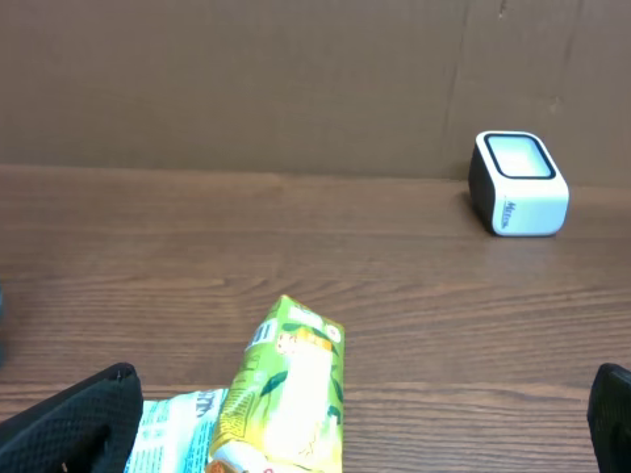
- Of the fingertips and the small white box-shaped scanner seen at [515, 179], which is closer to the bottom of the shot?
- The fingertips are closer to the bottom edge than the small white box-shaped scanner seen at [515, 179].
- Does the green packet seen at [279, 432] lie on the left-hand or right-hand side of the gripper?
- Looks like left.
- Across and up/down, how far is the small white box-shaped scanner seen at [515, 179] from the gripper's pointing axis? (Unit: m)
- The gripper should go 0.179m to the right and 0.081m down.
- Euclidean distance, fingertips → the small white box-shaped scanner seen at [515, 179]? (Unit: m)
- It's 0.439m.
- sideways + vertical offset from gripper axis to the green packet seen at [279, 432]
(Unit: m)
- To center the green packet seen at [279, 432] on the tool axis, the gripper moves 0.040m to the left and 0.117m down.
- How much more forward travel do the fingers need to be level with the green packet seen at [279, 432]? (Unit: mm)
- That'd be 84mm.
